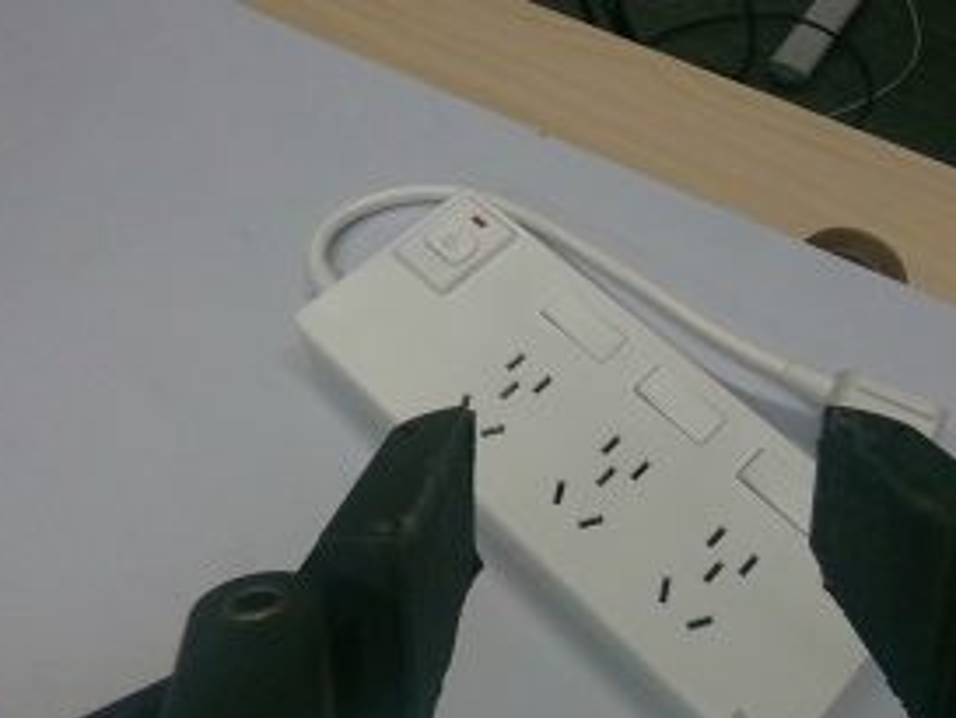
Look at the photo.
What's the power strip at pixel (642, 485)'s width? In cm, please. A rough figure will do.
~9 cm.
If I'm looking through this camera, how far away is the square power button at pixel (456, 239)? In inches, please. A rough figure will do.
~11 in.
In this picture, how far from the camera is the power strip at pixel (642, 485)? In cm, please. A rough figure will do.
~24 cm.
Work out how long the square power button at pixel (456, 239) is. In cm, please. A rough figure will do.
~4 cm.
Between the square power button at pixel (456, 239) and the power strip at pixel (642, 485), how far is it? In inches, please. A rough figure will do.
~4 in.
